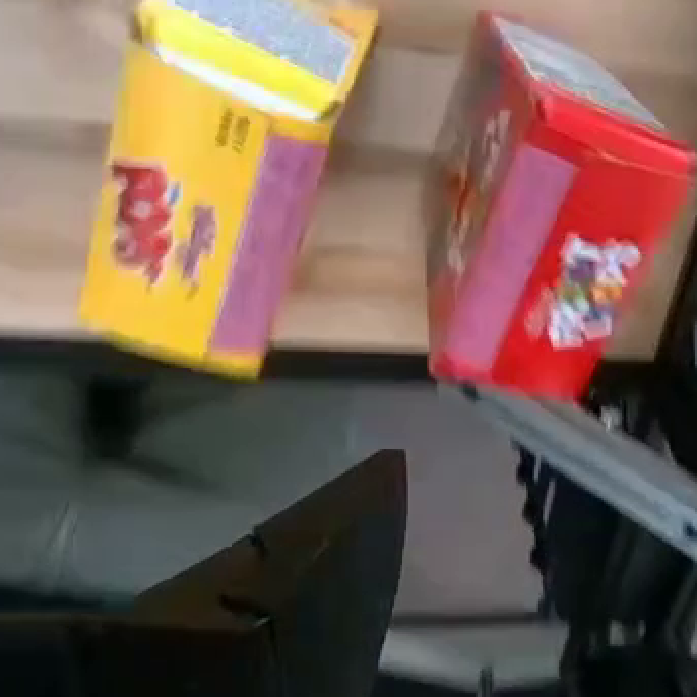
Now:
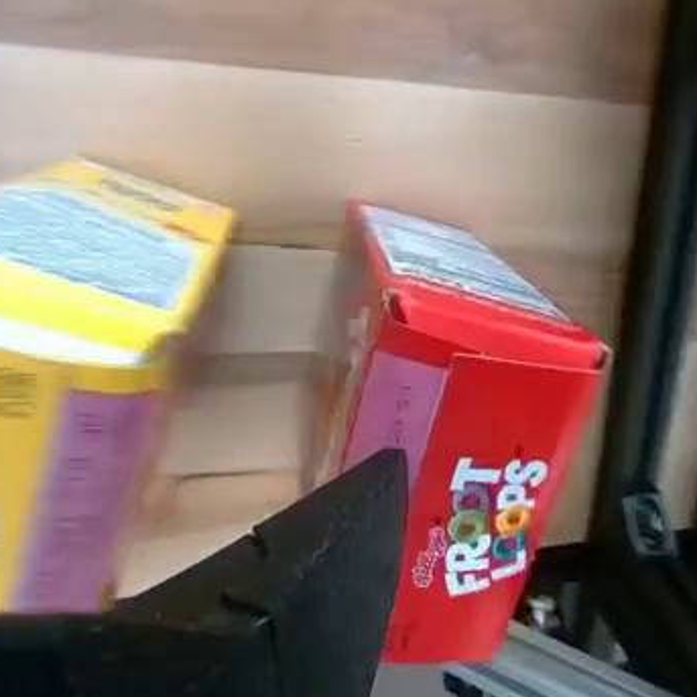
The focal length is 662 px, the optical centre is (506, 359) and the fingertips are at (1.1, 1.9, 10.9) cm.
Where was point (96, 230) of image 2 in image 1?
[283, 17]
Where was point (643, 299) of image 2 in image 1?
out of view
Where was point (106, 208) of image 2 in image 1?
[287, 0]
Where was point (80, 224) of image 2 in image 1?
[271, 11]
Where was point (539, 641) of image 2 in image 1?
[600, 427]
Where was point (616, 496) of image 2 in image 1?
[688, 319]
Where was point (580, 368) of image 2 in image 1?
[679, 175]
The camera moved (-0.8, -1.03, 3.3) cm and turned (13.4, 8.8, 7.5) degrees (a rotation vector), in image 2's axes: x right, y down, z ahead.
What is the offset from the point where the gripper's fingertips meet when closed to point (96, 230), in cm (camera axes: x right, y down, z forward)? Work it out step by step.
In image 1: (283, 17)
Lens distortion: small
With the camera's turn undone = (283, 17) rotated by (-13.4, -8.8, -7.5) degrees = (154, 216)
Disparity in x = 154 - 96 = 58 px
Pixels from centre = 154 - 506 = -352 px
Depth = (focal length · move right - pixels from centre · move ahead) / disparity = (662 · (-0.8) - (-352) · 3.3) / 58 = (-529.6 - (-1161.6)) / 58 = 632 / 58 = 10.9 cm
Right of the camera = (x - centre x) · depth / focal length = (96 - 506) · 10.9 / 662 = -6.8 cm
Down from the camera = (y - centre y) · depth / focal length = (230 - 359) · 10.9 / 662 = -2.1 cm
Offset = (right, down, depth) - fingertips = (-6.8, -2.1, 10.9) - (1.1, 1.9, 10.9) = (-7.9, -4.0, 0.0) cm
Between the fingers? no
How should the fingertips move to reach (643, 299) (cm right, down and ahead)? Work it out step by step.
In image 1: out of view, so can't triangulate
Estimated depth ≈ 23.7 cm
Right of the camera = (x - centre x) · depth / focal length = (643 - 506) · 23.7 / 662 = 4.9 cm
Down from the camera = (y - centre y) · depth / focal length = (299 - 359) · 23.7 / 662 = -2.1 cm
Offset = (right, down, depth) - fingertips = (4.9, -2.1, 23.7) - (1.1, 1.9, 10.9) = (3.8, -4.0, 12.8) cm
Between the fingers? no
